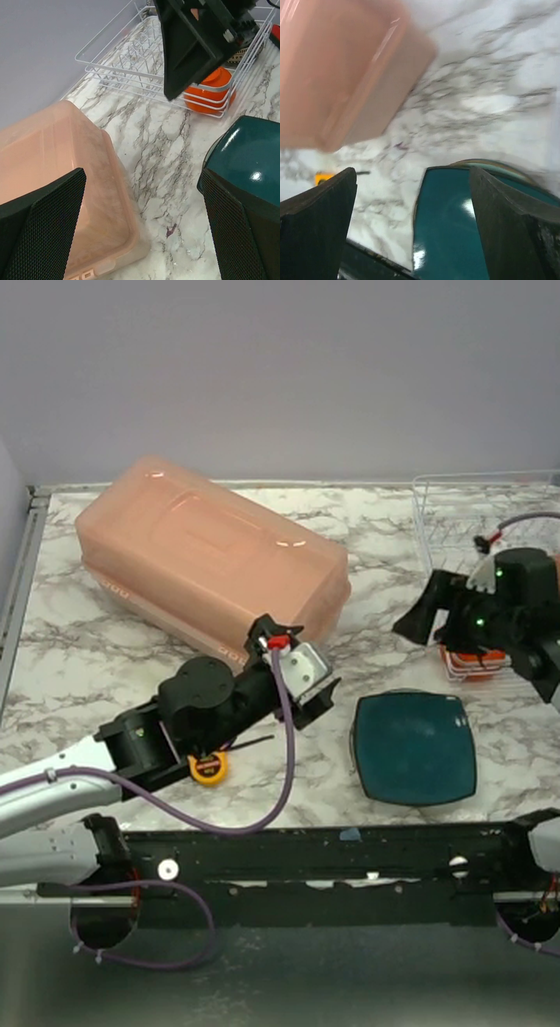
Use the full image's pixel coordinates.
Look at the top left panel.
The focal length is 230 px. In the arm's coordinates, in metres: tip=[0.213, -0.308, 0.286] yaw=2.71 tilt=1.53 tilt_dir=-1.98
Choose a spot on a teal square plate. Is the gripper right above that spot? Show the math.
Teal square plate: at (276, 163)
Where the gripper would land: (201, 257)
Offset right in the image ~ 0.138 m
Offset up in the image ~ 0.123 m
Image right, in the arm's axes = (cos(yaw), sin(yaw)) = (cos(2.71), sin(2.71)) = (-0.908, 0.418)
Image up, in the arm's axes = (-sin(yaw), cos(yaw)) = (-0.418, -0.908)
Move = offset right * image right + offset up * image up = 0.138 * (-0.908, 0.418) + 0.123 * (-0.418, -0.908) = (-0.177, -0.054) m
New position = tip + move = (0.213, -0.308) + (-0.177, -0.054) = (0.036, -0.362) m
Distance to move = sqrt((-0.177)**2 + (-0.054)**2) = 0.185 m
Lined up (within 0.02 m)? 0.185 >= 0.02, so no
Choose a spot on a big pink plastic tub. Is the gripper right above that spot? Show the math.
Big pink plastic tub: at (33, 172)
Where the gripper would land: (201, 257)
Offset right in the image ~ -0.155 m
Offset up in the image ~ 0.060 m
Image right, in the arm's axes = (cos(yaw), sin(yaw)) = (cos(2.71), sin(2.71)) = (-0.908, 0.418)
Image up, in the arm's axes = (-sin(yaw), cos(yaw)) = (-0.418, -0.908)
Move = offset right * image right + offset up * image up = -0.155 * (-0.908, 0.418) + 0.060 * (-0.418, -0.908) = (0.116, -0.119) m
New position = tip + move = (0.213, -0.308) + (0.116, -0.119) = (0.329, -0.427) m
Distance to move = sqrt(0.116**2 + (-0.119)**2) = 0.166 m
Lined up (within 0.02 m)? 0.166 >= 0.02, so no
